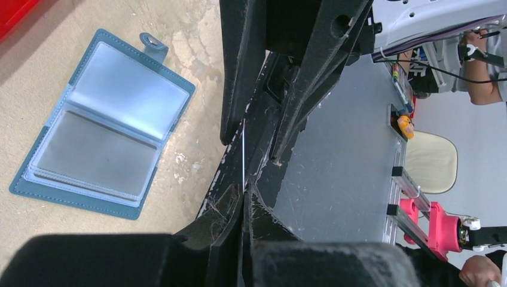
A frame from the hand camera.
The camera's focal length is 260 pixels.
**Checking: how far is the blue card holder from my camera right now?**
9.0 in.

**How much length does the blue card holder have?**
6.6 in.

